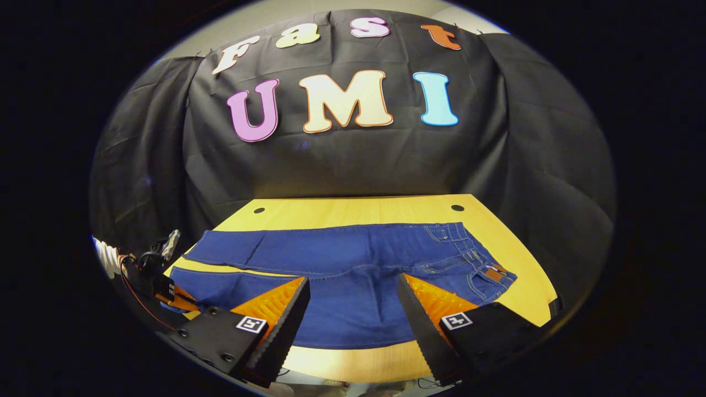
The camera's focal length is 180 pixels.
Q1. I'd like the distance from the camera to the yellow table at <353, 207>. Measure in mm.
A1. 625 millimetres.

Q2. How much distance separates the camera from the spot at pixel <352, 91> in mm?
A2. 495 millimetres.

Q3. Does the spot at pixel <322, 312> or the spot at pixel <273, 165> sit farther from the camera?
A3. The spot at pixel <273, 165>.

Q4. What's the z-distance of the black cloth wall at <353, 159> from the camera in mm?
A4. 610 millimetres.

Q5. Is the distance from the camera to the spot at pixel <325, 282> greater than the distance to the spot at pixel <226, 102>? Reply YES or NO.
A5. NO.

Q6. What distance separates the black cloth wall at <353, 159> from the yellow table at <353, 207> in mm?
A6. 192 millimetres.

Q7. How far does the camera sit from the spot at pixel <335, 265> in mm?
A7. 370 millimetres.

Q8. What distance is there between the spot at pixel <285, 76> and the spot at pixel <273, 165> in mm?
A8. 417 millimetres.

